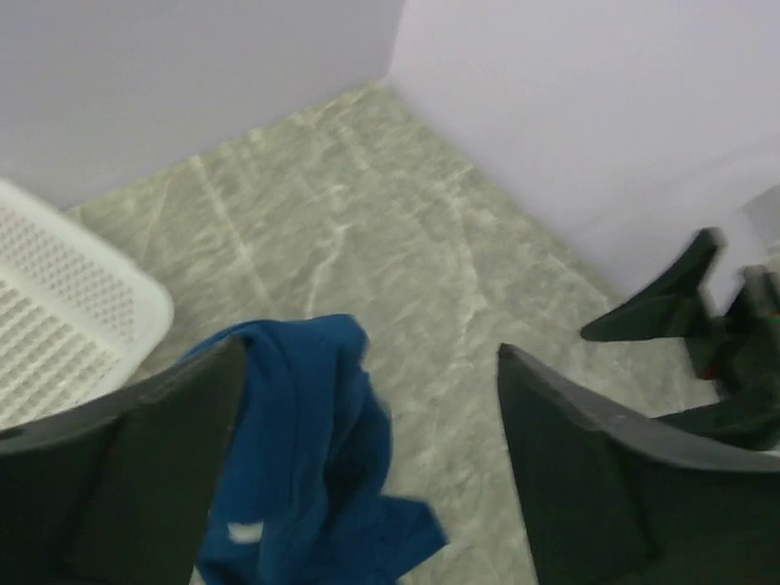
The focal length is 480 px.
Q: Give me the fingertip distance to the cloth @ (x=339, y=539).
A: ~31.7cm
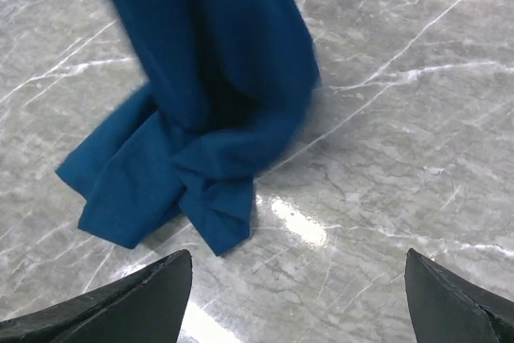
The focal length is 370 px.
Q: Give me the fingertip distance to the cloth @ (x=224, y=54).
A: ~20.0cm
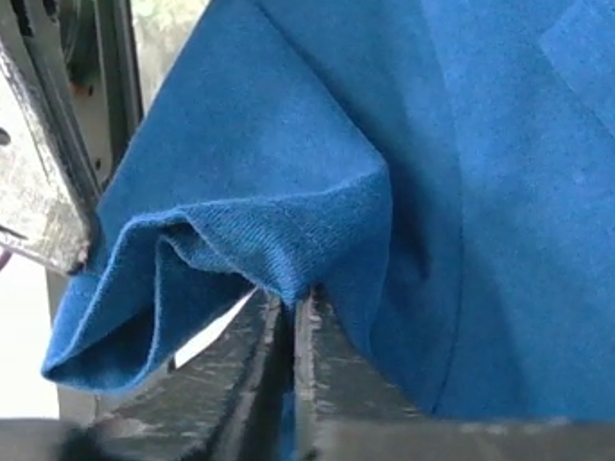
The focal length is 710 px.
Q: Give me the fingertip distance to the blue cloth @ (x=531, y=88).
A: ~8.4cm
